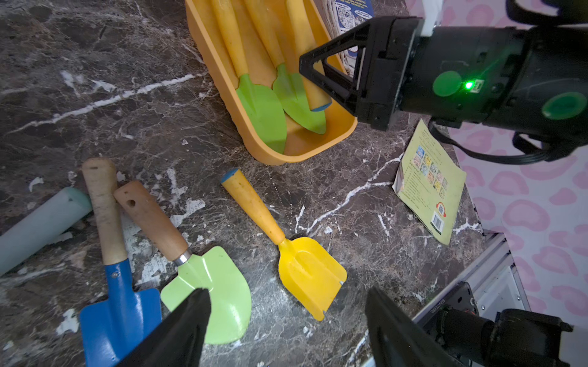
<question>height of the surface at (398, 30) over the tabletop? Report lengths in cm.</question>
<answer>About 19.1 cm.</answer>
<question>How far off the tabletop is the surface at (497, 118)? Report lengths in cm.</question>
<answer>About 20.3 cm.</answer>
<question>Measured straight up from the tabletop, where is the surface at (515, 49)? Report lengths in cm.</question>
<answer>About 22.0 cm.</answer>
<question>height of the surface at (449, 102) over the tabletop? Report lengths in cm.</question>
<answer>About 18.7 cm.</answer>
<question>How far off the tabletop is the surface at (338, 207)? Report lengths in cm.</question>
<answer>About 0.0 cm.</answer>
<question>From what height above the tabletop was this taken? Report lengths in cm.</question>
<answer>About 26.0 cm.</answer>
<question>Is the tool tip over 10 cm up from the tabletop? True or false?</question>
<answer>True.</answer>
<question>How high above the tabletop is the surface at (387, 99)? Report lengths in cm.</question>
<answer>About 16.9 cm.</answer>
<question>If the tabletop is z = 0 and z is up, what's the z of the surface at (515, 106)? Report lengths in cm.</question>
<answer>About 21.2 cm.</answer>
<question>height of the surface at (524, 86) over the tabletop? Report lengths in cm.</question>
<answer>About 21.8 cm.</answer>
